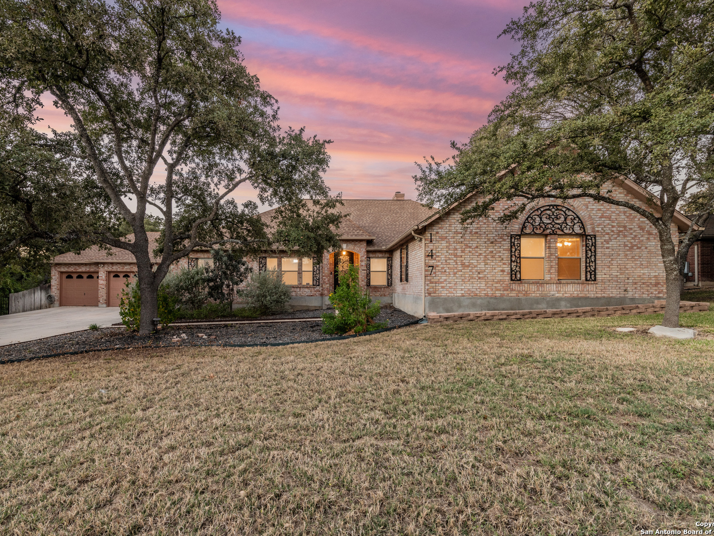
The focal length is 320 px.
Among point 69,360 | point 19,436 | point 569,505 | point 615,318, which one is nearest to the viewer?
point 569,505

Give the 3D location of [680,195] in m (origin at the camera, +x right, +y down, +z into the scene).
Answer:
(7.95, -1.78, 8.28)

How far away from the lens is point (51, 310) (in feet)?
56.6

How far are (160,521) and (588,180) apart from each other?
33.1 feet

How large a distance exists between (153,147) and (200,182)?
1773 millimetres

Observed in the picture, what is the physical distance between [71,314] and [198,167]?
11.4 metres

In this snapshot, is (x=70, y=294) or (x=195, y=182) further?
(x=70, y=294)

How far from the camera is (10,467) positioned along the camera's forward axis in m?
2.58

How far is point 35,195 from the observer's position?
261 inches

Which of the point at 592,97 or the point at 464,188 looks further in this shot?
the point at 592,97

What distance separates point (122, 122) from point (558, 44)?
1271 centimetres

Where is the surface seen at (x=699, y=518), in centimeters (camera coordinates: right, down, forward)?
(215, 157, 211)

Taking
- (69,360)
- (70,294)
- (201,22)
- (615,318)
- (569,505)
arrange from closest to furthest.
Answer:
(569,505)
(69,360)
(201,22)
(615,318)
(70,294)

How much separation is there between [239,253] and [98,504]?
10236 millimetres

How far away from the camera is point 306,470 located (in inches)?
99.4

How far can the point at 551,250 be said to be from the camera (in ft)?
38.8

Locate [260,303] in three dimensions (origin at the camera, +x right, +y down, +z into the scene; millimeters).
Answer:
(-4091, 1519, 13523)

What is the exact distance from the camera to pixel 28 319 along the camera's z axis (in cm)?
1375

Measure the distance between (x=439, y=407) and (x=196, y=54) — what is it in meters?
10.3

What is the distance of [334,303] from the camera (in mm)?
9029

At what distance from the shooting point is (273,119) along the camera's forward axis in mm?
9593

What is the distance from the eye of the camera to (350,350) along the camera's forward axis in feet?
22.6

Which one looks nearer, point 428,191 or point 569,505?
point 569,505
